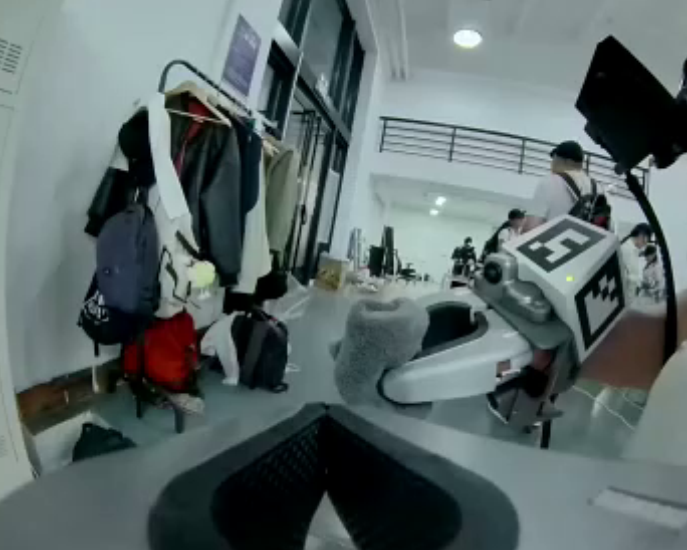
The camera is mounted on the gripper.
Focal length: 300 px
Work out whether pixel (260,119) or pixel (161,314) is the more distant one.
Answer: Pixel (260,119).
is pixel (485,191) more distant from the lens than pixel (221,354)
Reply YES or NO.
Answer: YES.
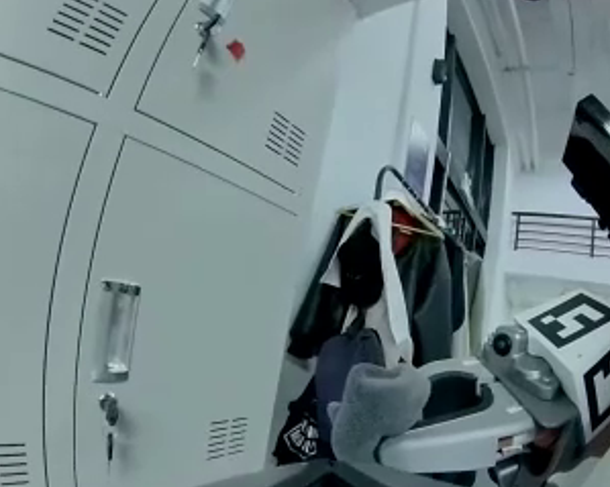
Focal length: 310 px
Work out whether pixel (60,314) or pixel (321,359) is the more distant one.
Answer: Pixel (321,359).
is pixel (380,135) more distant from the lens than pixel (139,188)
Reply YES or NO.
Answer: YES.
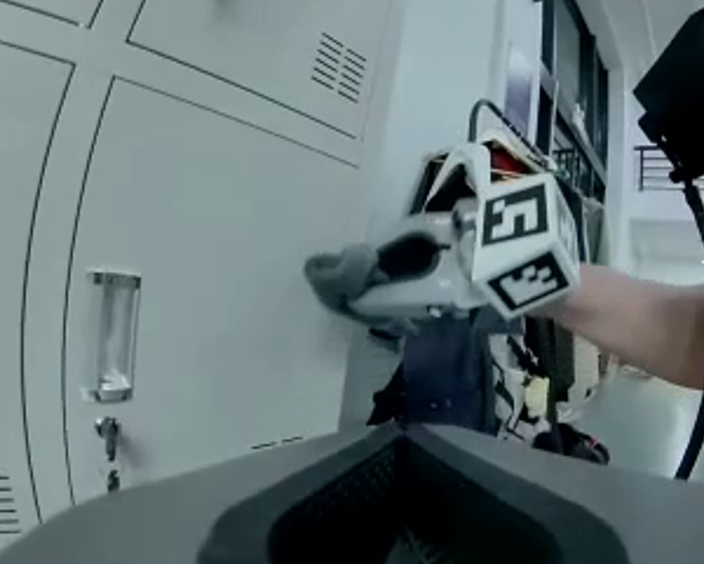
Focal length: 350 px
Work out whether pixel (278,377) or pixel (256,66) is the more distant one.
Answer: Pixel (278,377).
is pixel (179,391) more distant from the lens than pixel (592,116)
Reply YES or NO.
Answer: NO.
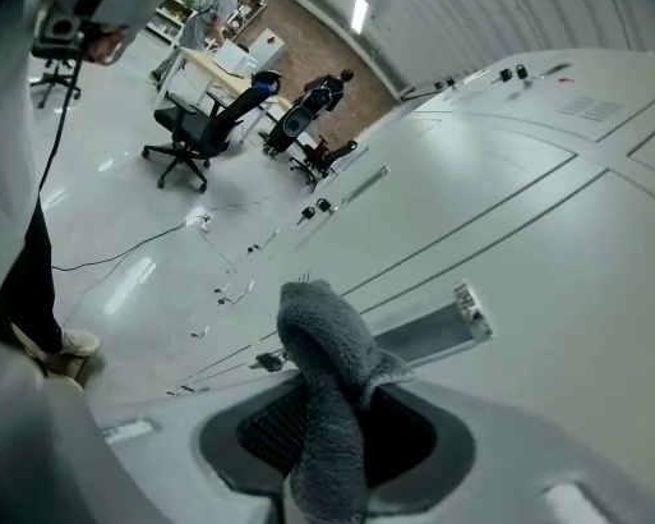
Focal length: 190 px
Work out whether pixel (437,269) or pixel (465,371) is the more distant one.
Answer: Pixel (437,269).
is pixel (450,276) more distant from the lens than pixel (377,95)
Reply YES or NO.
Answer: NO.
